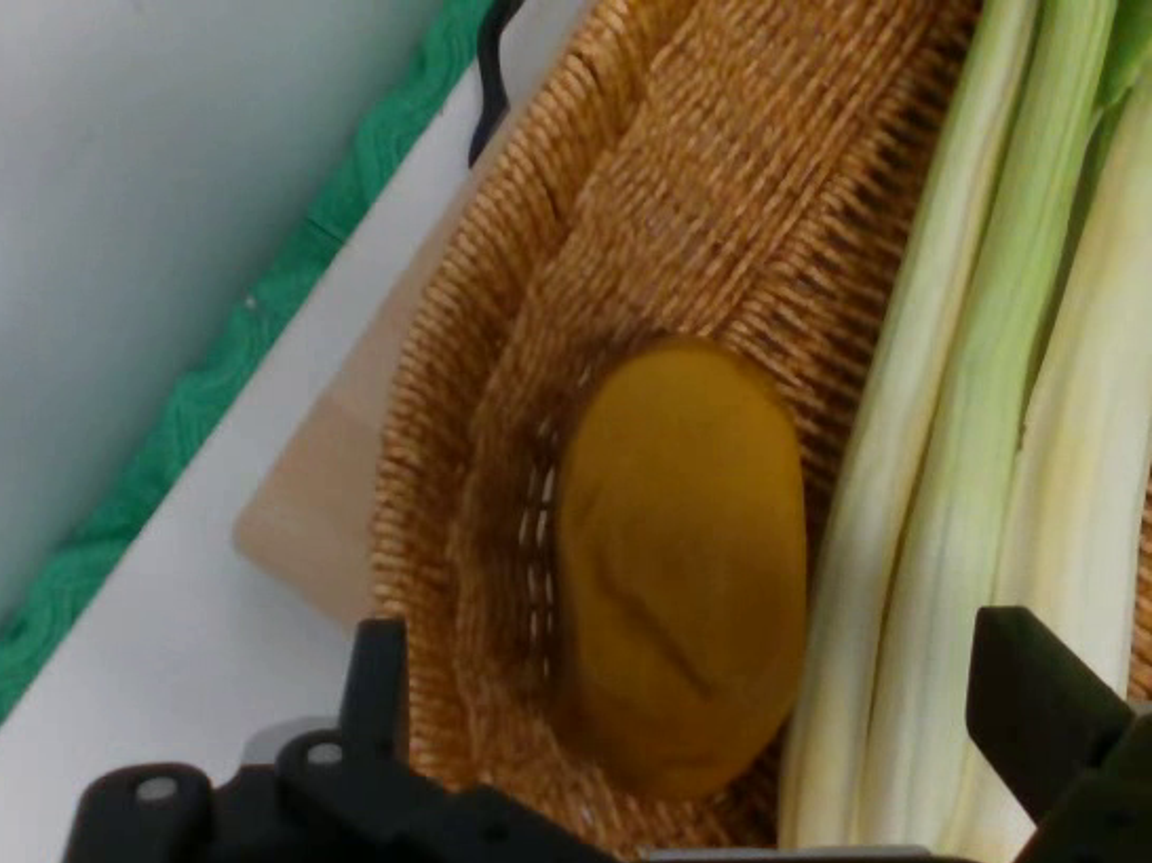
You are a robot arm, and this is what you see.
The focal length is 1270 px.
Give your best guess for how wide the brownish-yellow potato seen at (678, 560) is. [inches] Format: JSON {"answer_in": 1.8}
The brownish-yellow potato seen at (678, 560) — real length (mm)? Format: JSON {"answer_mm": 91}
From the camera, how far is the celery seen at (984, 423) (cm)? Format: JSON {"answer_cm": 24.6}
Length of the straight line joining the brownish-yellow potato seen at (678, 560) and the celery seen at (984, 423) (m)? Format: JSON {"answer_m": 0.065}
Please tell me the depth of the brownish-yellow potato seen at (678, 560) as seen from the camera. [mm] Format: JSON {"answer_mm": 237}
